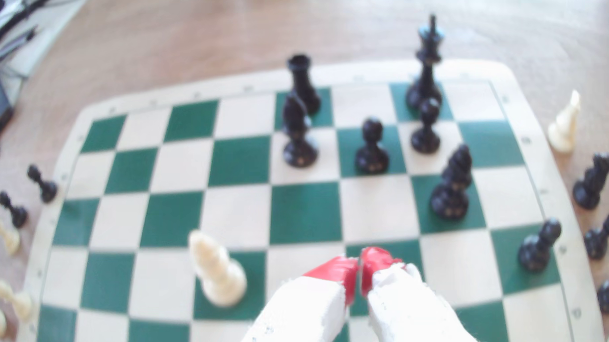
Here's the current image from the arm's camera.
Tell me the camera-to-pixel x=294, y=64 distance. 23.3 cm.
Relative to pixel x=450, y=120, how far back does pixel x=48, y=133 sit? 4.4 cm.
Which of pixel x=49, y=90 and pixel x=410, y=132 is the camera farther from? Pixel x=49, y=90.
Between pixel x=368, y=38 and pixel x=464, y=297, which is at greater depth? Pixel x=368, y=38.
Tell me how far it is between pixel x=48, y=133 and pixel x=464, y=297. 32.9 cm.
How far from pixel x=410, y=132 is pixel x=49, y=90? 34.2 cm.
